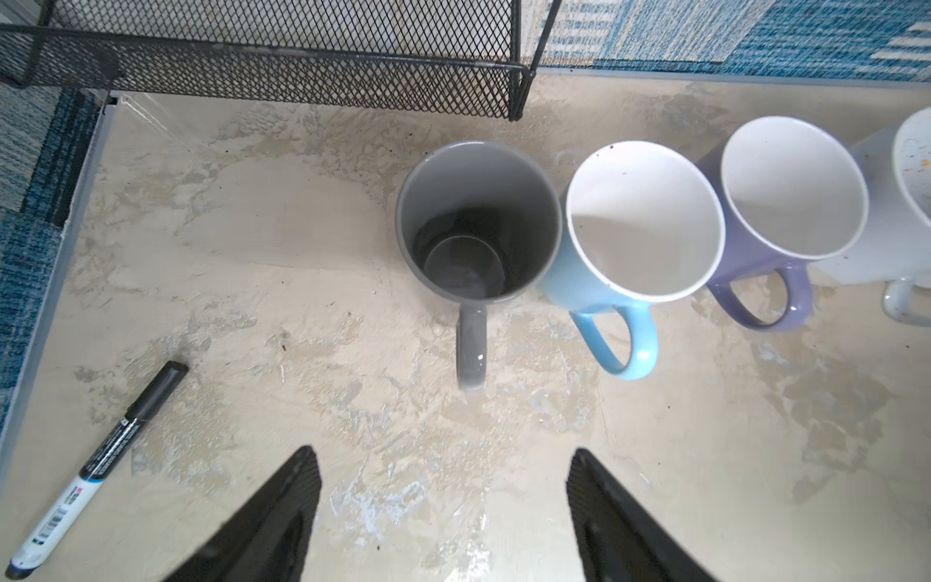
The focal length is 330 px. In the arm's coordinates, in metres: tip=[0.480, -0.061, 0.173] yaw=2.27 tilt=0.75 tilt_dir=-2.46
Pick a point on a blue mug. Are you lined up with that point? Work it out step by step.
Blue mug: at (645, 222)
Going straight down, the gripper lands at: (441, 417)
Error right in the picture ~ 0.133 m
Error up in the picture ~ 0.114 m
Picture right, in the arm's axes = (cos(yaw), sin(yaw)) = (cos(2.27), sin(2.27)) = (-0.644, 0.765)
Picture up, in the arm's axes = (-sin(yaw), cos(yaw)) = (-0.765, -0.644)
Move = error right * picture right + error up * picture up = 0.133 * (-0.644, 0.765) + 0.114 * (-0.765, -0.644) = (-0.173, 0.028) m
Goal = tip + move = (0.480, -0.061) + (-0.173, 0.028) = (0.307, -0.033) m
Distance to move = sqrt((-0.173)**2 + 0.028**2) = 0.175 m
Lined up (within 0.02 m)? 0.175 >= 0.02, so no
